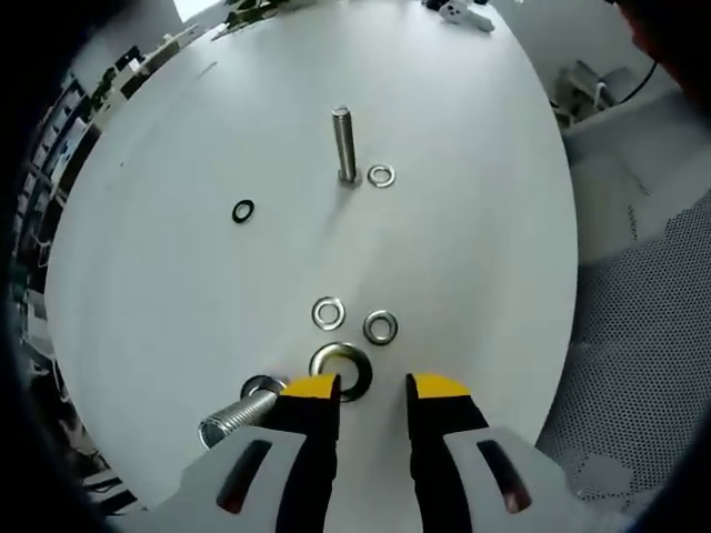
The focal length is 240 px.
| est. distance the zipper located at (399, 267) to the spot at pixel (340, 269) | Zipper not found |
| depth reading for the black washer | 15 centimetres |
| loose bolt (x, y) | (236, 411) |
| range to the white table located at (467, 244) | 14 centimetres |
| distance between the spot at pixel (379, 461) and the spot at pixel (370, 295) | 11 centimetres |
| distance the spot at pixel (496, 138) to the small washer located at (381, 176) | 12 centimetres |
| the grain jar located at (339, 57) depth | Grain jar not visible |
